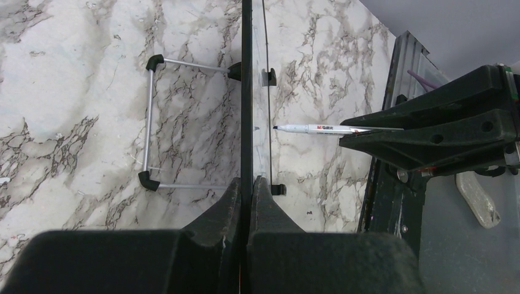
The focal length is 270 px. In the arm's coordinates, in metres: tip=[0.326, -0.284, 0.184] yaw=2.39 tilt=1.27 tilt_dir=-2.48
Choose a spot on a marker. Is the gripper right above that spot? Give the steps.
Marker: at (304, 128)
Going straight down, the gripper lands at: (184, 216)
Offset right in the picture ≈ 0.081 m
Offset up in the picture ≈ 0.074 m
Picture right, in the arm's axes = (cos(yaw), sin(yaw)) = (cos(2.39), sin(2.39)) = (-0.731, 0.683)
Picture up, in the arm's axes = (-sin(yaw), cos(yaw)) = (-0.683, -0.731)
Move = offset right * picture right + offset up * picture up = 0.081 * (-0.731, 0.683) + 0.074 * (-0.683, -0.731) = (-0.110, 0.001) m
Goal = tip + move = (0.326, -0.284) + (-0.110, 0.001) = (0.216, -0.283) m
Length of the move = sqrt((-0.110)^2 + 0.001^2) = 0.110 m
Lined up (within 0.02 m)? 0.110 >= 0.02, so no
